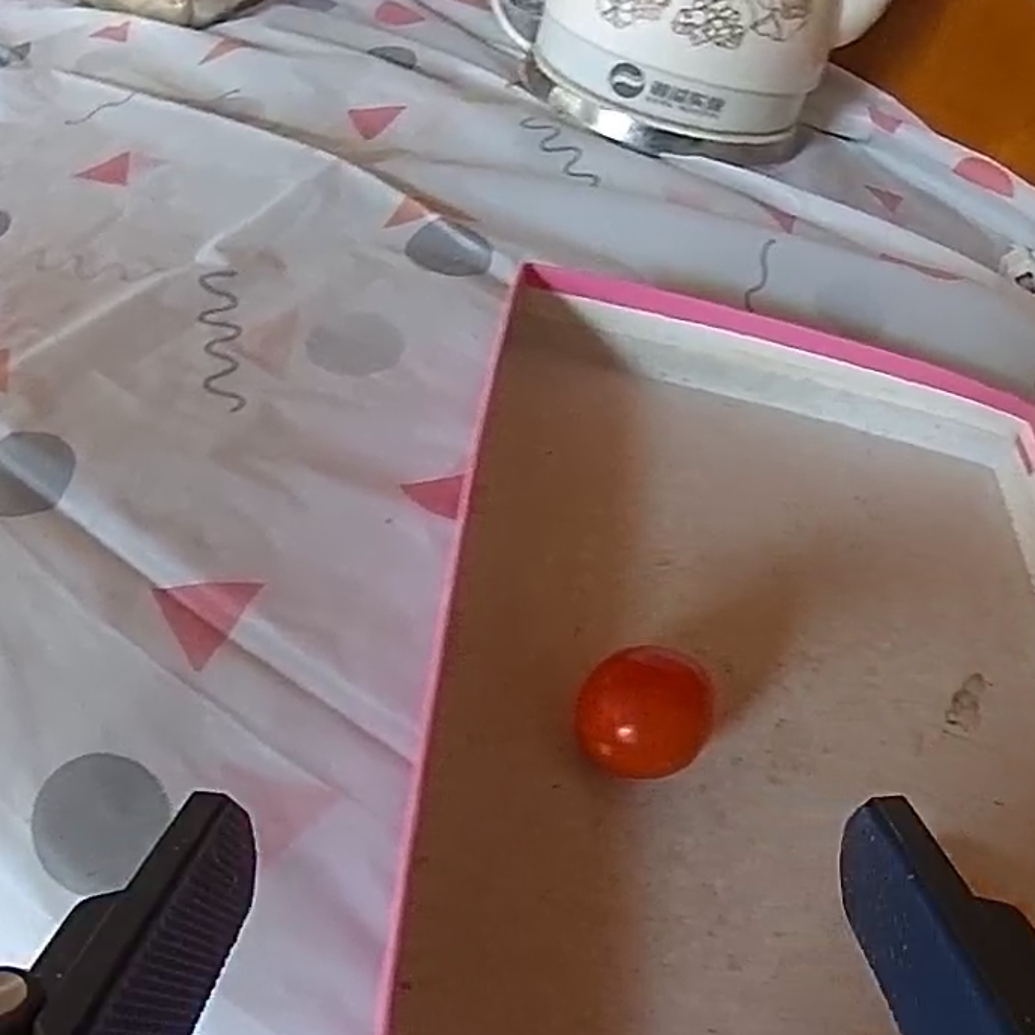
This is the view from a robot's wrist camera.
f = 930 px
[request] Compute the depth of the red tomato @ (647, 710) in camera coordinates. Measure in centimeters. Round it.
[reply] I'd say 19 centimeters.
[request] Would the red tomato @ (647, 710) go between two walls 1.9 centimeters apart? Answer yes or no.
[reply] no
